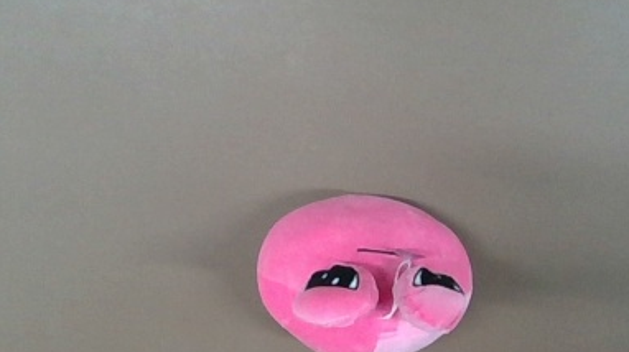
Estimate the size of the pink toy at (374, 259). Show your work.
Real size ~ 15.3 cm
Edges: (314, 350), (411, 205)
Apparent size = sqrt((411 - 314)**2 + (350 - 205)**2) = 174 px
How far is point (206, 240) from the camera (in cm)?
63.9
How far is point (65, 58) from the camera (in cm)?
60.4
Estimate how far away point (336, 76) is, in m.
0.59
